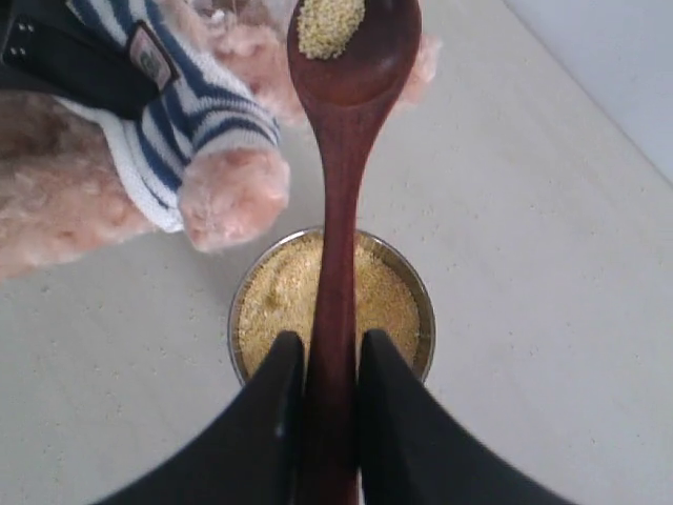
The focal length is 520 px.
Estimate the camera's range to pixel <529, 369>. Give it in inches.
16.0
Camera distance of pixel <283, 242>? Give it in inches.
14.2
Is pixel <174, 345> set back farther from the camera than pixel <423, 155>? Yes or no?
No.
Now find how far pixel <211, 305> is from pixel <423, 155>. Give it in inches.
8.7
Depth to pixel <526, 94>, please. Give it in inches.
19.0
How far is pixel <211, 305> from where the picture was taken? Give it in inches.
16.1
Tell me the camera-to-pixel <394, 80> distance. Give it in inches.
5.2
